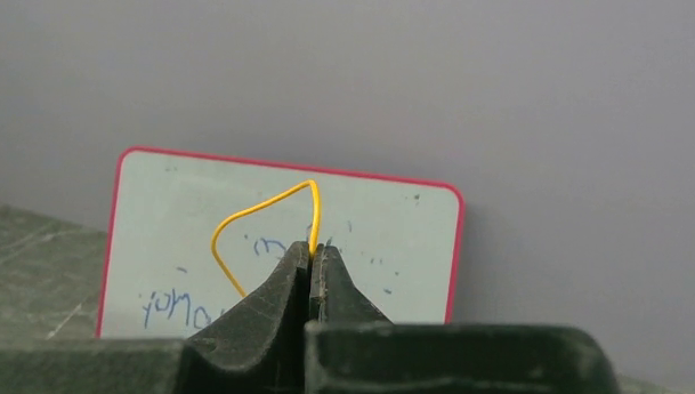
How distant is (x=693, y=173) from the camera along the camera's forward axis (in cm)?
51.2

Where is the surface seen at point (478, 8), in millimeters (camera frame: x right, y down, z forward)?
(127, -182, 480)

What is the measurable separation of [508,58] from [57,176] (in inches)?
28.39

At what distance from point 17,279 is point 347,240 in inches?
21.43

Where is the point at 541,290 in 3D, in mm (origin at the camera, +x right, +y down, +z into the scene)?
(254, 123, 655)

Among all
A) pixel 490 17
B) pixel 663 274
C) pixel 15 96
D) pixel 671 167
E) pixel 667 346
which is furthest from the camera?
pixel 15 96

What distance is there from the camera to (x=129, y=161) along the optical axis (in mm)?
599

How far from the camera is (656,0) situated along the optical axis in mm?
433

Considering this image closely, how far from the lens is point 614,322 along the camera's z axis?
65.0cm

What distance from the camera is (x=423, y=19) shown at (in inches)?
19.70

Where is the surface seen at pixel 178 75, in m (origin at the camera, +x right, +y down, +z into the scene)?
(-0.216, -0.154, 0.624)

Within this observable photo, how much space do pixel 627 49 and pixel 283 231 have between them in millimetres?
396

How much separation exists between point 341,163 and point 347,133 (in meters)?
0.046

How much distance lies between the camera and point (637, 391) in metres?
0.678

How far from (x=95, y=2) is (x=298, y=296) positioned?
24.90 inches

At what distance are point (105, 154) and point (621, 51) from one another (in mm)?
687

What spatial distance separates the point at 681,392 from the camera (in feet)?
2.246

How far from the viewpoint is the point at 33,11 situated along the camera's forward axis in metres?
0.629

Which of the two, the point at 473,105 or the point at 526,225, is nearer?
the point at 473,105

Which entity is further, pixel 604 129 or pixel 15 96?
pixel 15 96

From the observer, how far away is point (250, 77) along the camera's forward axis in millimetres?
596

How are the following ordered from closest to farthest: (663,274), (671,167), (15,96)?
(671,167), (663,274), (15,96)

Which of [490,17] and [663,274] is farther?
[663,274]
